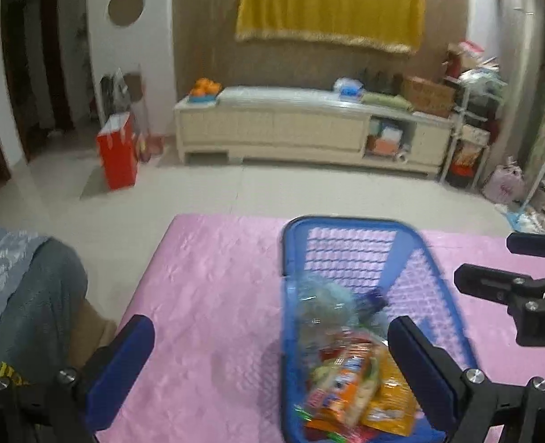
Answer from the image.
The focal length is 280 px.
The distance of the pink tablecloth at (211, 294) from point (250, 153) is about 1.32 meters.
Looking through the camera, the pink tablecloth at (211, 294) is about 0.38 meters away.
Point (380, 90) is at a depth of 1.54 meters.
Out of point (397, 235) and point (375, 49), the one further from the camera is point (375, 49).
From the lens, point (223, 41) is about 1.49 meters away.
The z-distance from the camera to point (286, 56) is 1.54 meters.
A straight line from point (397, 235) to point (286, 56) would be 1.63 meters long.
